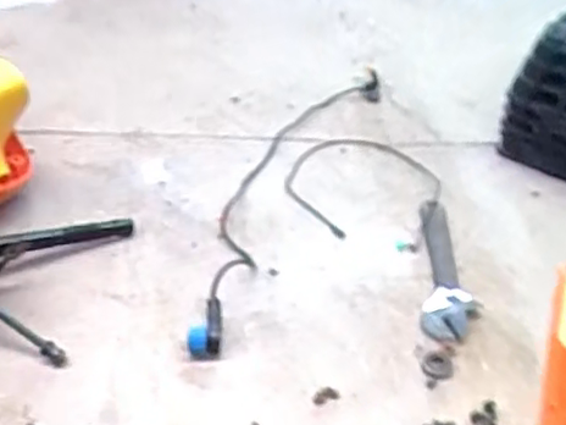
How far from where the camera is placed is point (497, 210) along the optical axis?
3.711ft

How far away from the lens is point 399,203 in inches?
44.51

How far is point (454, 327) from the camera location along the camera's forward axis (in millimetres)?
907

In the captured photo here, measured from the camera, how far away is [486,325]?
0.916m

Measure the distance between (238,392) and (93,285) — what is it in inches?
10.37

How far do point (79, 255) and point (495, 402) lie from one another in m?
0.551

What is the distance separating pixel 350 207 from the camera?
1.124 meters

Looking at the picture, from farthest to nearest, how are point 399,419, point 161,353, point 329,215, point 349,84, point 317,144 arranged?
point 349,84 > point 317,144 > point 329,215 > point 161,353 > point 399,419

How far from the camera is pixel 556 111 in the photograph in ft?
3.875

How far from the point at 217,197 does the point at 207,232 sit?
0.091 m

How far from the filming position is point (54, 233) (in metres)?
1.019

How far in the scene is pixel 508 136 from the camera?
123.6 centimetres

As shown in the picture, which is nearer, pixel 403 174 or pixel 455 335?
pixel 455 335

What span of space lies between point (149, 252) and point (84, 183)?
23.5cm

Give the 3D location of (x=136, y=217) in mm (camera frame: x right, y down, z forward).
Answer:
(-209, 8, 1096)

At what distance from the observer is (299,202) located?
44.59 inches

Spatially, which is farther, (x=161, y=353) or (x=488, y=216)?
(x=488, y=216)

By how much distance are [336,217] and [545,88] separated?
1.294 feet

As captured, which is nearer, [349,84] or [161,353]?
[161,353]

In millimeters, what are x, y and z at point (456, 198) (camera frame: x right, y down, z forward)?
(263, -21, 1151)

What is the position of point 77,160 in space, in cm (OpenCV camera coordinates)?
(-32.8, -8.3, 123.2)

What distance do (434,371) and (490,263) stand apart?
0.732 ft

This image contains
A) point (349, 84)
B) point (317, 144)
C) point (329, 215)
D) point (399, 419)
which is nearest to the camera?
point (399, 419)
